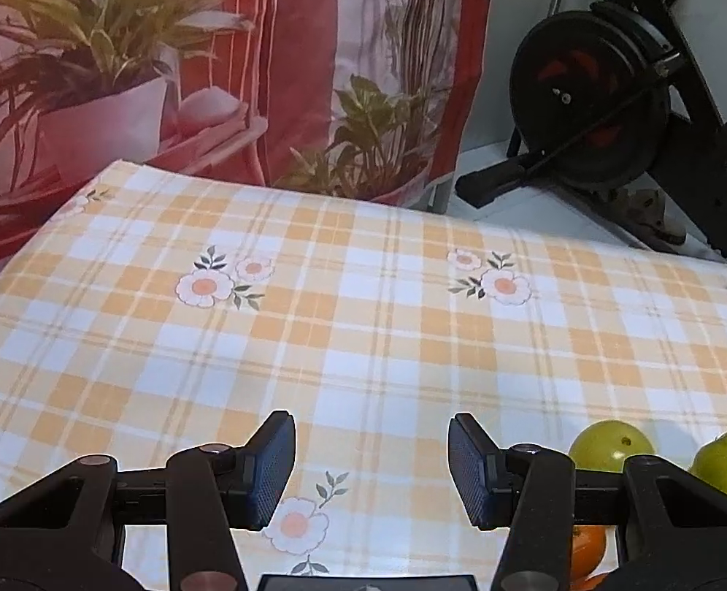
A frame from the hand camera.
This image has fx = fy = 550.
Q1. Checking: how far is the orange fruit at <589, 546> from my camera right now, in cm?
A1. 21 centimeters

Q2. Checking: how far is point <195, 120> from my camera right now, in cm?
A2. 56 centimeters

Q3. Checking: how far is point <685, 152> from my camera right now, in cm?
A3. 108 centimeters

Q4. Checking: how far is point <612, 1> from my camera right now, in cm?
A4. 108 centimeters

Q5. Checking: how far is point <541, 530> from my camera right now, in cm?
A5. 7 centimeters

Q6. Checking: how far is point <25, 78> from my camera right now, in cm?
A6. 38 centimeters

